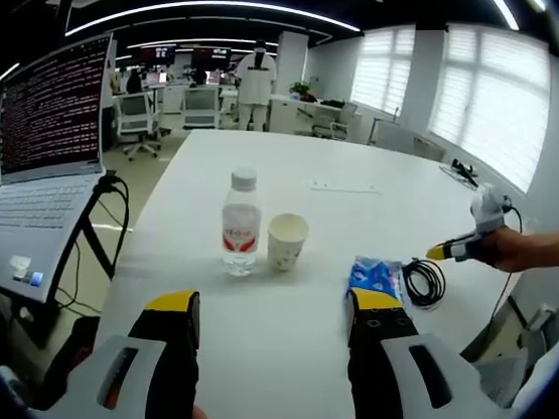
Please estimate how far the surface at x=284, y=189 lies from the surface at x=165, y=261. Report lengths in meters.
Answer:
0.379 meters.
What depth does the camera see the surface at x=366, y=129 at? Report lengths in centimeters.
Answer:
343.6 centimeters.
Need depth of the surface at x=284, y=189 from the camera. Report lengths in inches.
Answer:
23.9 inches.
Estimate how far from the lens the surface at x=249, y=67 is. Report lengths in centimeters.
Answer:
226.7 centimeters.
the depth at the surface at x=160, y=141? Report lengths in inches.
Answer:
108.3 inches.
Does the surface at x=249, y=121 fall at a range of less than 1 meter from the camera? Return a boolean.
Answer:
False
